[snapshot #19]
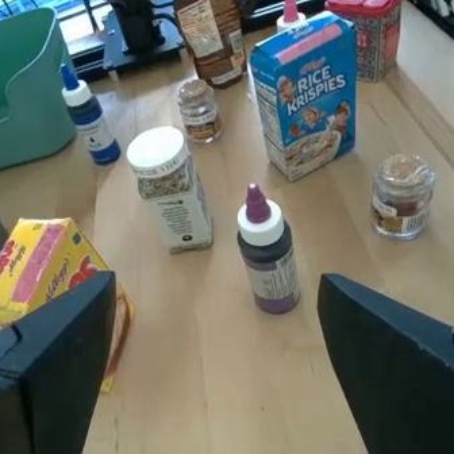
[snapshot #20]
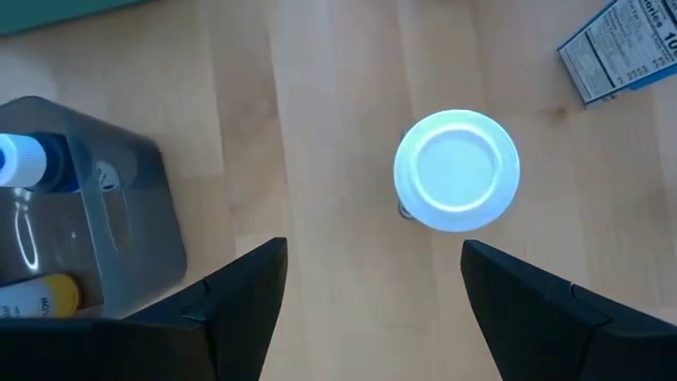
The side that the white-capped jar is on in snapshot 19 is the left.
